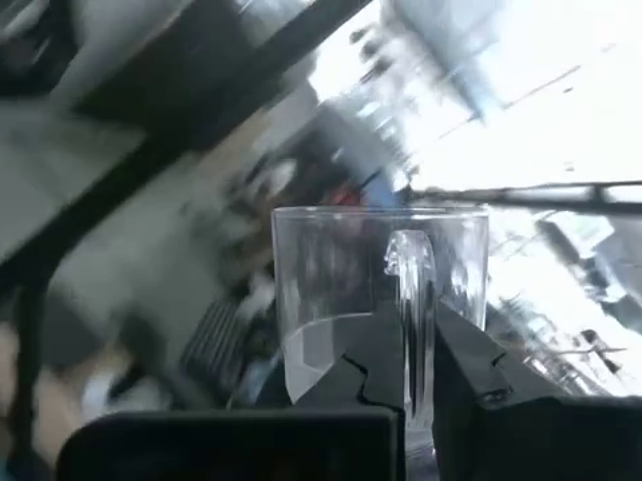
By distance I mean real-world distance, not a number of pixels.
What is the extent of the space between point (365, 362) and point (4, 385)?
0.84 meters

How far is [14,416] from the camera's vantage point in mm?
697

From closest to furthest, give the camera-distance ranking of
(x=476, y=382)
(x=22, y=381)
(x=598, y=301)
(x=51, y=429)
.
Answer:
(x=476, y=382) < (x=22, y=381) < (x=51, y=429) < (x=598, y=301)

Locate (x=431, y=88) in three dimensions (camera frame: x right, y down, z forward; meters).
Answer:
(1.043, -1.428, 4.014)

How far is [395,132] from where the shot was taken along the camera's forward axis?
4.14 metres

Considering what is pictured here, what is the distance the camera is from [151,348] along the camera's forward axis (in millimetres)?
990

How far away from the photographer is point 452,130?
4026 millimetres

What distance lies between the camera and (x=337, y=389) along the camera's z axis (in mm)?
64

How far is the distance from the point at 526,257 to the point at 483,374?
14.768ft

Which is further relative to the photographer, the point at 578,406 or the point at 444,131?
the point at 444,131

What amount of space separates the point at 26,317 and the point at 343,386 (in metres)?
0.69

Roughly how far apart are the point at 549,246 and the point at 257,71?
4.15m

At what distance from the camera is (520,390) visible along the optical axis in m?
0.06

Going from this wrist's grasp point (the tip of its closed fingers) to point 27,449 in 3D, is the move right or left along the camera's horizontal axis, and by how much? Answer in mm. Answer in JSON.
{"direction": "left", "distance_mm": 429}

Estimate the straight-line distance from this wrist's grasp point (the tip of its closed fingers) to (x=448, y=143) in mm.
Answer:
4233

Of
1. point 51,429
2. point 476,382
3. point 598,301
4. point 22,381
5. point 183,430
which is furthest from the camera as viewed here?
point 598,301

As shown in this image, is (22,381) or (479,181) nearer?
(22,381)

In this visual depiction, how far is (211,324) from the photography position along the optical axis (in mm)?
1257

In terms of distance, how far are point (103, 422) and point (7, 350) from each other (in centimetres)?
89.9

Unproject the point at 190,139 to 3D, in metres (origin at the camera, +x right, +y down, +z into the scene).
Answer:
(-0.167, -0.131, 0.582)

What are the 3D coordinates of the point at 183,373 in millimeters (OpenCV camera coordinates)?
(-309, 303, 1020)

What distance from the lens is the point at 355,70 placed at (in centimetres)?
411.1

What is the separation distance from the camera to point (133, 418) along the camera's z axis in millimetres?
37

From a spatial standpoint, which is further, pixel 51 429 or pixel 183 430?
pixel 51 429

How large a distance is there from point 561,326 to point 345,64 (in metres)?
3.31

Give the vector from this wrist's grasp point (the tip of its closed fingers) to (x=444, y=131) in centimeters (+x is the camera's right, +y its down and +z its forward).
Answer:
(115.9, -105.5, 393.8)

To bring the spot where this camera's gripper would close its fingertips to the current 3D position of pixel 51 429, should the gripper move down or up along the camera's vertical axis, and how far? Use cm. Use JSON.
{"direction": "down", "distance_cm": 28.8}
